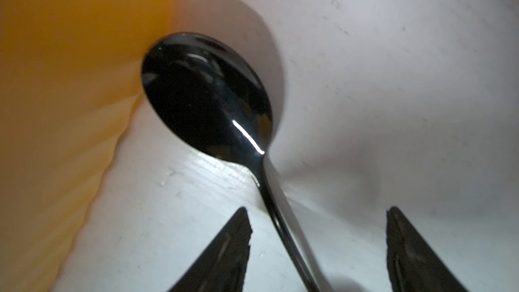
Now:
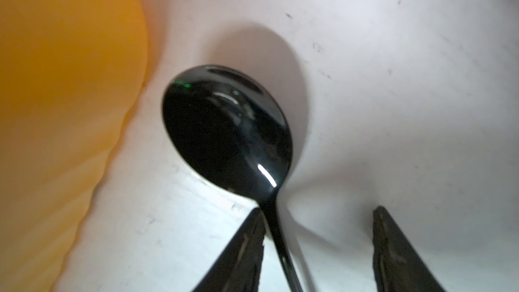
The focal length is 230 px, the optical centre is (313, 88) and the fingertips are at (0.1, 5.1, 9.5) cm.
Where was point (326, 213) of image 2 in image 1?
[323, 192]
